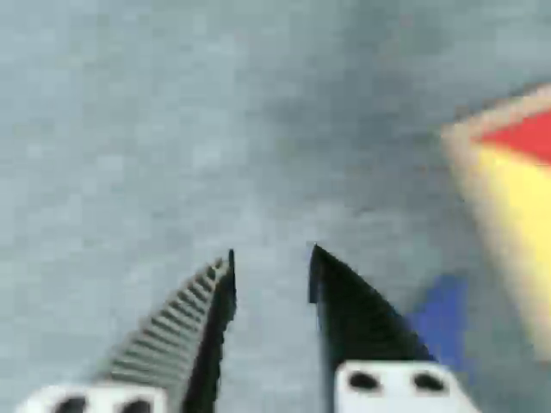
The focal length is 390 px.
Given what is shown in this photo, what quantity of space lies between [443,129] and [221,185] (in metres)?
0.115

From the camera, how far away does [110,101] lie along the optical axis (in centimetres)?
20.8

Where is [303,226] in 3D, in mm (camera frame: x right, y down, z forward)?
(16, 11, 201)

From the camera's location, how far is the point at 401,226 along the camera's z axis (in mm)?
197

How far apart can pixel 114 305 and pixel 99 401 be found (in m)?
0.156

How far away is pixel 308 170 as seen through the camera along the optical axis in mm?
199

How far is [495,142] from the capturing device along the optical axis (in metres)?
0.182

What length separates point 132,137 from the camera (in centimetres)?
20.8

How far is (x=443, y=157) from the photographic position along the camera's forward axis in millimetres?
192

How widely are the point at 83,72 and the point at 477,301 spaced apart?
0.773 ft

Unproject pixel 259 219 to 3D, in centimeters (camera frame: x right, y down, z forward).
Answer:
(-0.7, 0.7, 20.3)

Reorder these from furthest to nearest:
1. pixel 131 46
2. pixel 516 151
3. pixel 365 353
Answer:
pixel 131 46
pixel 516 151
pixel 365 353

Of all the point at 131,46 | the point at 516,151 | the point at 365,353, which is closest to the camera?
the point at 365,353

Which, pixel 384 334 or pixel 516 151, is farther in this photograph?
pixel 516 151

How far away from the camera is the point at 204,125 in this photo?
0.669ft

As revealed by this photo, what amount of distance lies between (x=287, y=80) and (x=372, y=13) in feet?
0.170

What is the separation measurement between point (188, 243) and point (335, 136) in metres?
0.095

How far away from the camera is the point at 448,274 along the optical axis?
0.643ft

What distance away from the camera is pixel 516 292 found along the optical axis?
7.43 inches

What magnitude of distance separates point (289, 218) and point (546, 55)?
14.6 centimetres

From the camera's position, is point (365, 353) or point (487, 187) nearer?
point (365, 353)

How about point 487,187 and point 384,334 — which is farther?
point 487,187

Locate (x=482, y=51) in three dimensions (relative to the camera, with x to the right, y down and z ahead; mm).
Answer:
(101, -75, 188)
